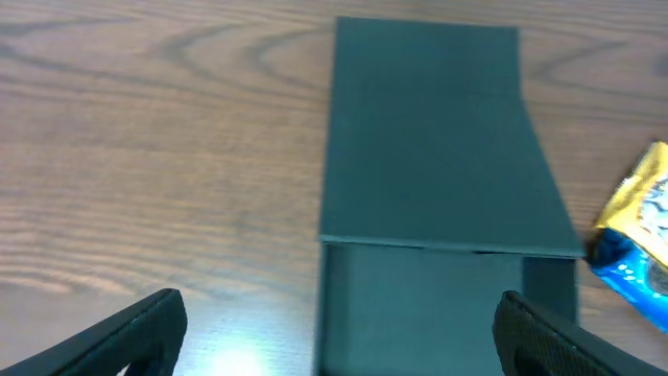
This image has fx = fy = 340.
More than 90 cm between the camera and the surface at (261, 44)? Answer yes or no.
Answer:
no
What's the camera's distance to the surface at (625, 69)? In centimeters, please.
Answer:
About 36.4 cm from the camera.
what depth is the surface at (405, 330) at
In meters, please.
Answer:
Roughly 0.320 m.
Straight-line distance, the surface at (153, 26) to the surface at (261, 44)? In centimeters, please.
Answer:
About 11.9 cm.
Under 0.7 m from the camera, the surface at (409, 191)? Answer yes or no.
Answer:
yes
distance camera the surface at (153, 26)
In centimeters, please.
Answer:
36.4 cm.
